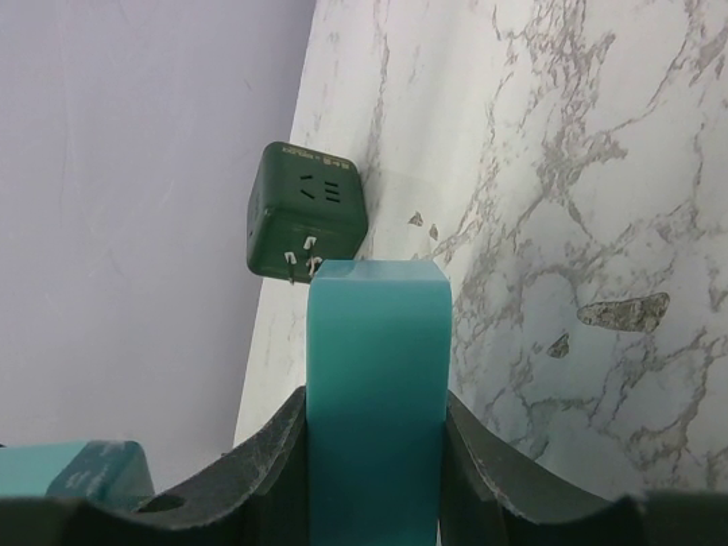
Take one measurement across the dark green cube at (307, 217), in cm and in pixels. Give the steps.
True size ≈ 7.4 cm
Edge pixels: (292, 279), (323, 153)
Apparent size = sqrt((323 - 292)^2 + (279 - 153)^2) = 130 px
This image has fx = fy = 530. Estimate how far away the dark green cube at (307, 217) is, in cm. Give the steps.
Depth = focal length * true size / apparent size = 530 * 7.4 / 130 = 30.2 cm
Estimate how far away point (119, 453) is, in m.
0.134
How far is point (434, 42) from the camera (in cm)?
24.3
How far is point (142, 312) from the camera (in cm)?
58.1
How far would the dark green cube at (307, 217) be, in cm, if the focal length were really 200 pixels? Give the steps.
Depth = focal length * true size / apparent size = 200 * 7.4 / 130 = 11.4 cm
